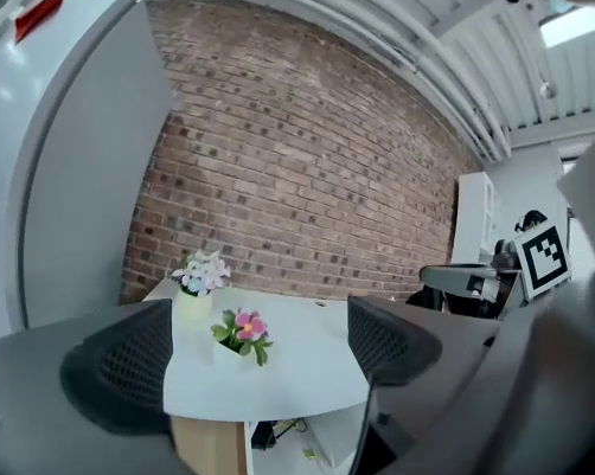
> More than 2500mm between the camera and point x=363, y=135? Yes or no?
No.
> What's the depth of point x=240, y=58 in this frame? Answer in a sentence.
Point x=240, y=58 sits 669mm from the camera.
> Say which is more distant from the camera: point x=415, y=159 or point x=158, y=229. Answer in a sentence.
Of point x=415, y=159 and point x=158, y=229, the more distant from the viewpoint is point x=415, y=159.
